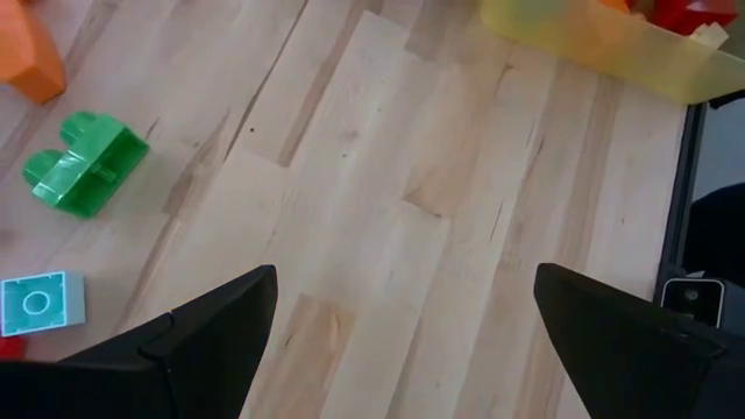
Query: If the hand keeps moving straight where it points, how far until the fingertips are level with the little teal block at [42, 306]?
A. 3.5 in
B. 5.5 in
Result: A
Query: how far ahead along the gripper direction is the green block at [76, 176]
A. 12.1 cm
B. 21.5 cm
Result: A
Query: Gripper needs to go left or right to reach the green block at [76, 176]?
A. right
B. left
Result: B
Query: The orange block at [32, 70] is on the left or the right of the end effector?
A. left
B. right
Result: A
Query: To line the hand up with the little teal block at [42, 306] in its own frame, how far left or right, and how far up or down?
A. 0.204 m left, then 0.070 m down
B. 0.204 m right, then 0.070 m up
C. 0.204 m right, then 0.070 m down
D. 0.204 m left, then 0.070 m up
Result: A
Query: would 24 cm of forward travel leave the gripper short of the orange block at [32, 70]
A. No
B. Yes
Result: A
